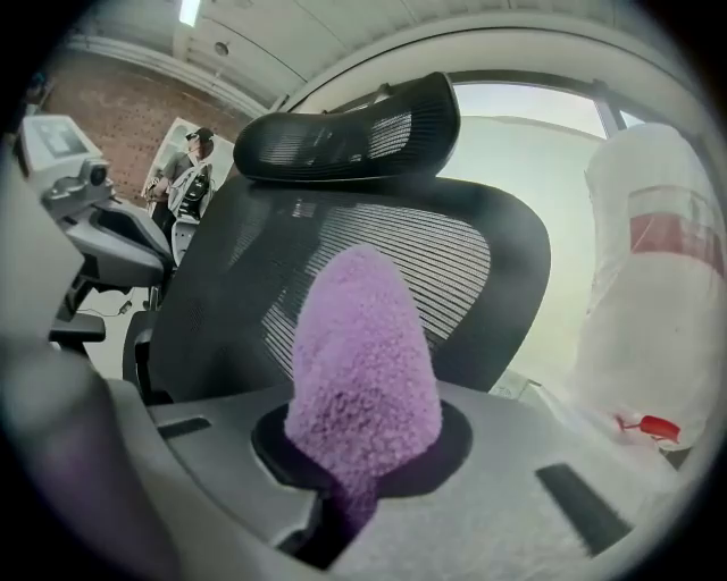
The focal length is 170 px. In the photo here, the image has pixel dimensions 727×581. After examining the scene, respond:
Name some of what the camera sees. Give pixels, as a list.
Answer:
- cloth [365,364]
- white wrapped bulk [660,284]
- mesh [454,262]

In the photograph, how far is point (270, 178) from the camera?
22.9 centimetres

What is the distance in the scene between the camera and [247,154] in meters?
0.225

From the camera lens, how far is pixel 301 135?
0.759 ft
